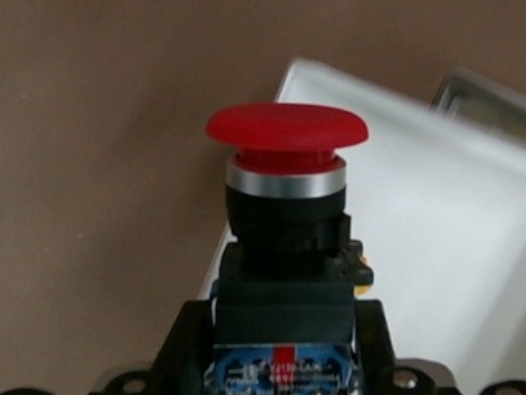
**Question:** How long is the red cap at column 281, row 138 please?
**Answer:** 3.4 cm.

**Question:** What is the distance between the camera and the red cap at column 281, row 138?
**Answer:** 13.2 cm.

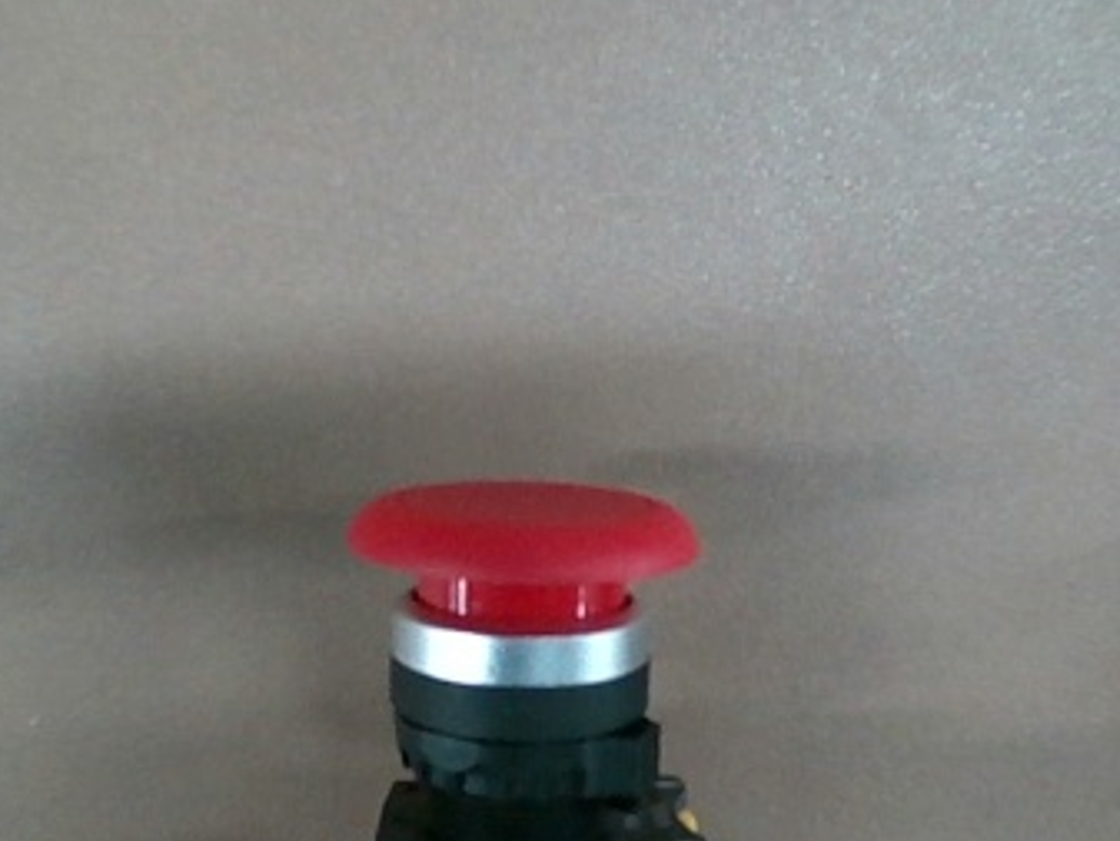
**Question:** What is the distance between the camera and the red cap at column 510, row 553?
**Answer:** 13.4 cm.

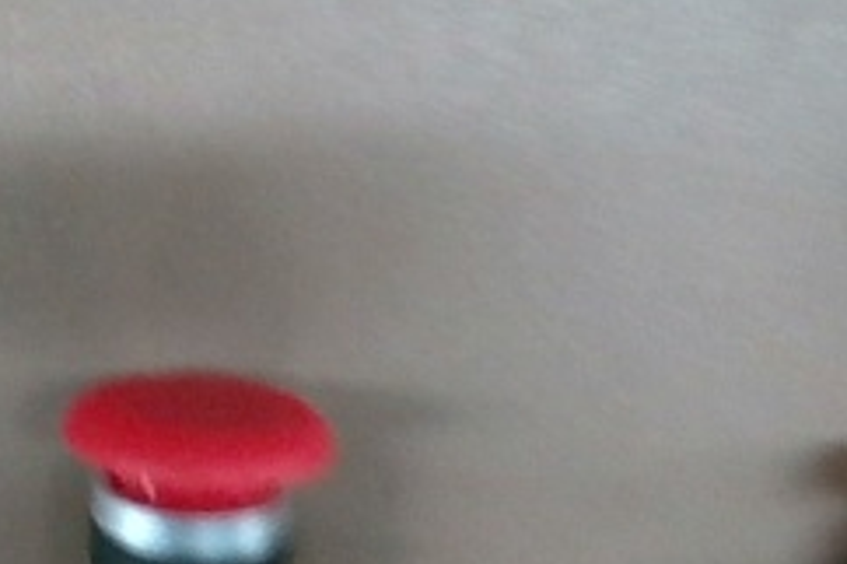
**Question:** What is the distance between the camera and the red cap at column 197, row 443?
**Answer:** 18.5 cm.

